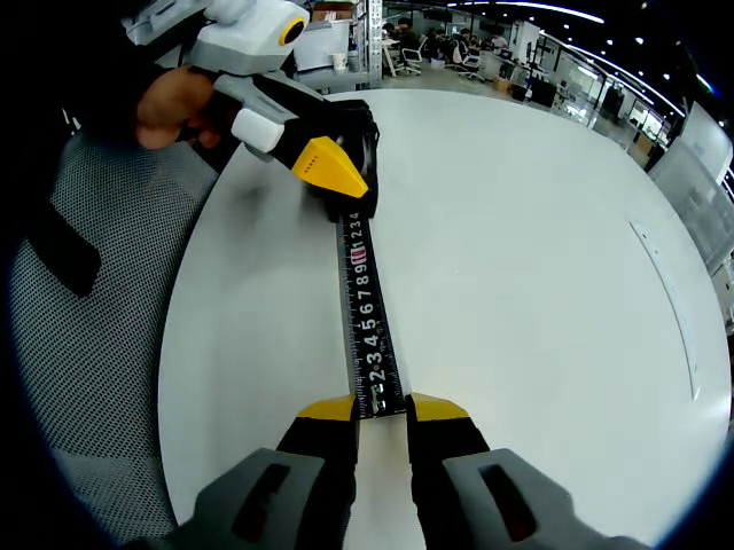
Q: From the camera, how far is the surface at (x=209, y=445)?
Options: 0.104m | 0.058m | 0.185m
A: 0.104m
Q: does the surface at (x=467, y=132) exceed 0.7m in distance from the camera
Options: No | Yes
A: No
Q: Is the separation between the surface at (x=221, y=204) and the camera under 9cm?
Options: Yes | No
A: No
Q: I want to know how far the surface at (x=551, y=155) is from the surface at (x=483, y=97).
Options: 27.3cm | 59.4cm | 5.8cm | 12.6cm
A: 27.3cm
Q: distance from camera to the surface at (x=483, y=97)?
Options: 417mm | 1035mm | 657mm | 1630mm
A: 417mm
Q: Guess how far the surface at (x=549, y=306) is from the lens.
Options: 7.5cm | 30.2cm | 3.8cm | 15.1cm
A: 15.1cm
